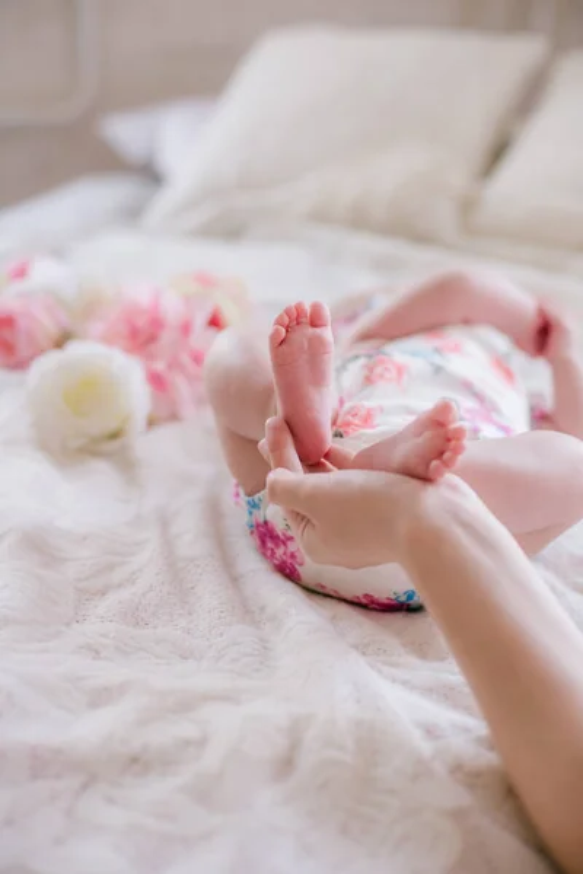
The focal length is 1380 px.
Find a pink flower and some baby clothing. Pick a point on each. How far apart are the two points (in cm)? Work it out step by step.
Pink flower: at (162, 344), depth ~ 103.0 cm
Baby clothing: at (382, 414), depth ~ 87.4 cm
Gap in the image plane ~ 16.4 cm
Depth gap = 103.0 - 87.4 = 15.6 cm
Distance = sqrt(gap in the image plane**2 + depth gap**2) = sqrt(16.4**2 + 15.6**2) = 22.6 cm
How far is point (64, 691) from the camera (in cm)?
72.6
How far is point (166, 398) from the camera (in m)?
1.012
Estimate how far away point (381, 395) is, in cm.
90.2
